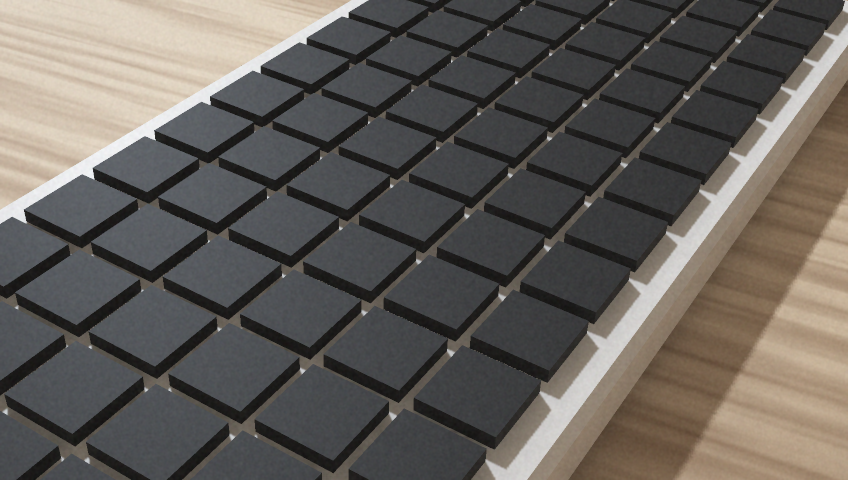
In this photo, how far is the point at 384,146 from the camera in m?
0.25

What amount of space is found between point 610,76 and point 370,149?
7.3 cm

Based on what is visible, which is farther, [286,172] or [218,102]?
[218,102]

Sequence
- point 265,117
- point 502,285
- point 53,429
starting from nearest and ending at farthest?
point 53,429, point 502,285, point 265,117

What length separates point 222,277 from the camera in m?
0.21

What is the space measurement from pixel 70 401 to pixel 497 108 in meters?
0.13

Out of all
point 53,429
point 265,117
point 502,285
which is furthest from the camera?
point 265,117

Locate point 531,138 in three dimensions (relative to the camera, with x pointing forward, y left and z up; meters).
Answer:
(0.257, -0.025, 0.023)

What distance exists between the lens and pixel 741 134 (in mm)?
265

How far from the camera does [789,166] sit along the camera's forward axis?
283 millimetres

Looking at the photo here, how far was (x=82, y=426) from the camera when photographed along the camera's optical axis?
0.18 metres

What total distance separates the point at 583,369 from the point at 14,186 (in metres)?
0.14

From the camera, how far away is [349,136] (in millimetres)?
260

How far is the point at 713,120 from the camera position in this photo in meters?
0.27

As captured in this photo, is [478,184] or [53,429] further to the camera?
[478,184]

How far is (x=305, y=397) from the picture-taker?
7.40 inches

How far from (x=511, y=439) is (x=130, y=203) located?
0.10m

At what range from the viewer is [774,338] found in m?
0.23

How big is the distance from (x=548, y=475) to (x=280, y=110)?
12.1cm

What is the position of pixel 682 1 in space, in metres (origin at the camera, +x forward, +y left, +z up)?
(0.319, -0.074, 0.068)

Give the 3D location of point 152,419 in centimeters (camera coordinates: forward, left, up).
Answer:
(18.3, 4.5, -2.9)
